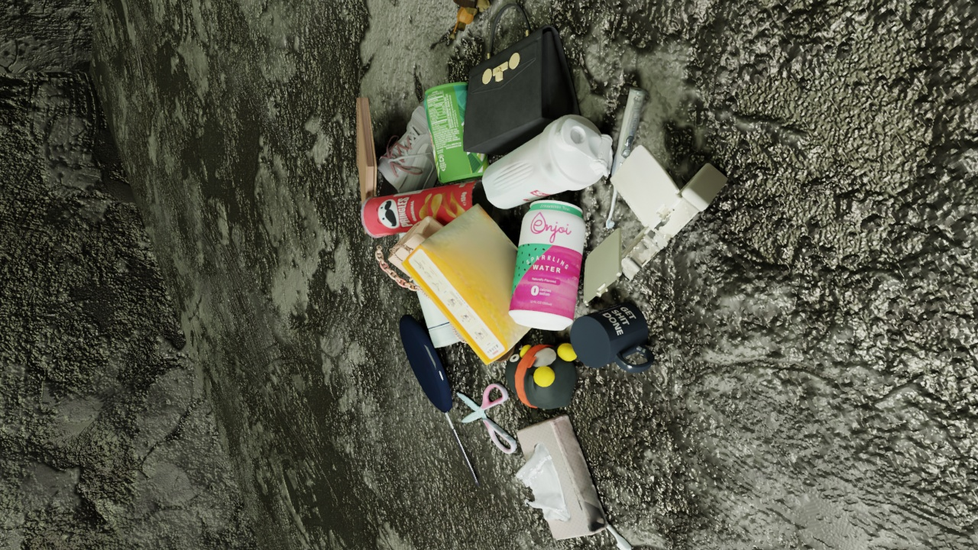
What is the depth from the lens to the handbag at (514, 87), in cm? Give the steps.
Edges: (510, 3), (510, 152)
True size across the line of sight ~ 21.2 cm
Apparent size = 152 - 3 = 149 px
Focal length ~ 700 px
Distance from the camera = focal length * true size / apparent size = 700 * 21.2 / 149 = 99.6 cm
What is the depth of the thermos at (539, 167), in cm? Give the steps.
Edges: (488, 201), (606, 134)
True size across the line of sight ~ 18.5 cm
Apparent size = sqrt((606 - 488)**2 + (201 - 134)**2) = 136 px
Distance from the camera = focal length * true size / apparent size = 700 * 18.5 / 136 = 95.2 cm
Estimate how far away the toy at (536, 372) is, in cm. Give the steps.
Edges: (505, 376), (576, 376)
True size across the line of sight ~ 10.8 cm
Apparent size = 576 - 505 = 71 px
Distance from the camera = focal length * true size / apparent size = 700 * 10.8 / 71 = 106.5 cm
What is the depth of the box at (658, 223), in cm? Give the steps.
Edges: (583, 302), (717, 169)
True size across the line of sight ~ 20.9 cm
Apparent size = sqrt((717 - 583)**2 + (302 - 169)**2) = 189 px
Distance from the camera = focal length * true size / apparent size = 700 * 20.9 / 189 = 77.4 cm
